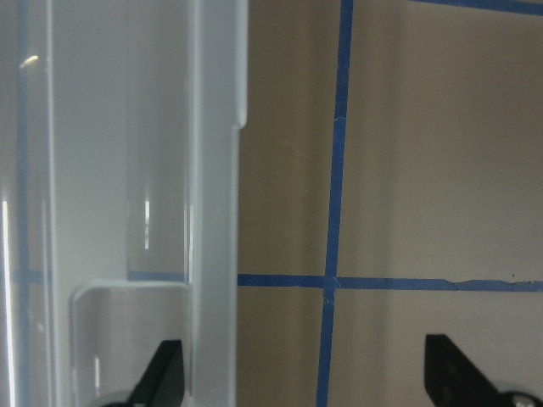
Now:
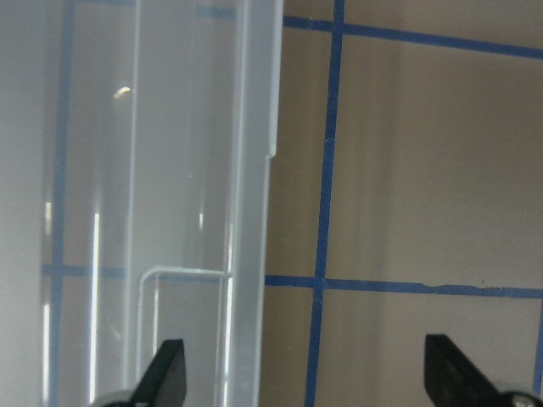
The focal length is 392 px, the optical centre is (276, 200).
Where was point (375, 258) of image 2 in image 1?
[393, 252]
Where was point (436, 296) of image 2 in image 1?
[461, 293]
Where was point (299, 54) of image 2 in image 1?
[303, 19]
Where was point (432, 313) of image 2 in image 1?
[457, 312]
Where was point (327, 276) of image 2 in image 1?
[338, 275]
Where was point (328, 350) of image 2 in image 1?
[342, 356]
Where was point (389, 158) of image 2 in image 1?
[408, 138]
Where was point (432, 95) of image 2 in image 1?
[457, 64]
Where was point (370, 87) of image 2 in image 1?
[386, 56]
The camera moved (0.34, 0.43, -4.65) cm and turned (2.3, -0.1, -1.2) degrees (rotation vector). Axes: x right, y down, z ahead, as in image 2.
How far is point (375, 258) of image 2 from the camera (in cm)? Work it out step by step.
In image 1: (393, 252)
Lens distortion: small
With the camera's turn undone = (393, 252) rotated by (-2.3, 0.1, 1.2) degrees = (393, 271)
Shift in x = 393 - 375 = 18 px
Pixels from centre = 393 - 276 = 117 px
Depth = (focal length * move right - pixels from centre * move ahead) / shift = (392 * 0.34 - 117 * (-4.65)) / 18 = (133.28 - (-544.05)) / 18 = 677.33 / 18 = 37.6 cm
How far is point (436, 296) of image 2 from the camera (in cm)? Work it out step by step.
In image 1: (461, 293)
Lens distortion: small
With the camera's turn undone = (461, 293) rotated by (-2.3, 0.1, 1.2) degrees = (462, 314)
Shift in x = 462 - 436 = 26 px
Pixels from centre = 462 - 276 = 186 px
Depth = (focal length * move right - pixels from centre * move ahead) / shift = (392 * 0.34 - 186 * (-4.65)) / 26 = (133.28 - (-864.9)) / 26 = 998.18 / 26 = 38.4 cm
